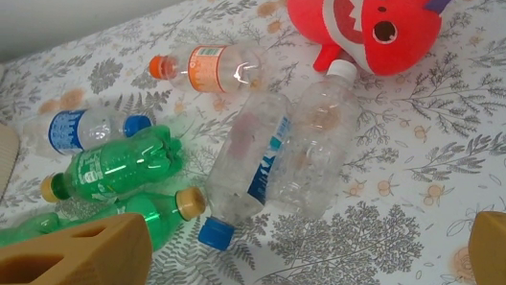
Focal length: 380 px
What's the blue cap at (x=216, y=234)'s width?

2.9cm

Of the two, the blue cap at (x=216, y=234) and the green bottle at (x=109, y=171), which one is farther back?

the green bottle

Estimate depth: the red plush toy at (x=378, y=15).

37.3cm

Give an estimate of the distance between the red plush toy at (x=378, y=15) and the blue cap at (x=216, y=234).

25.9cm

